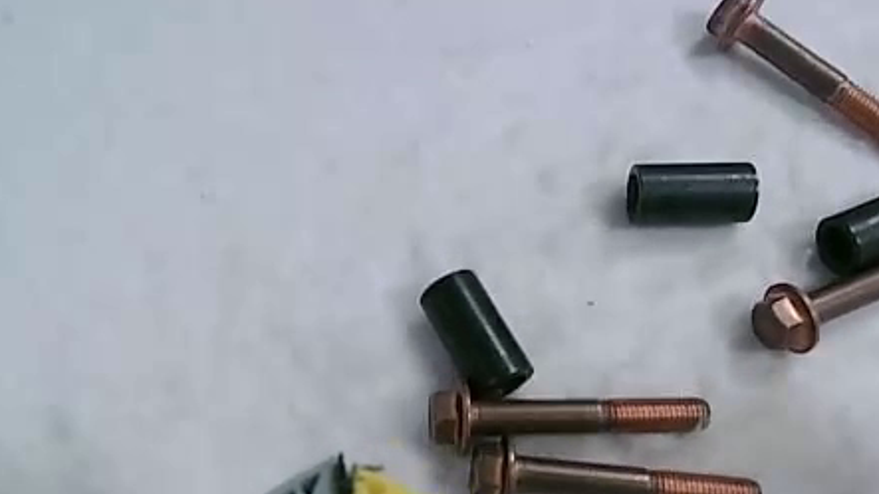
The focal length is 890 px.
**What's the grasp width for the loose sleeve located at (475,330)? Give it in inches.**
0.7 in

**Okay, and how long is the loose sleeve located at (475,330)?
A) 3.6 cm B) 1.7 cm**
A

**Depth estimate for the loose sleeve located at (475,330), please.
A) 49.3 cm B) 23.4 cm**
B

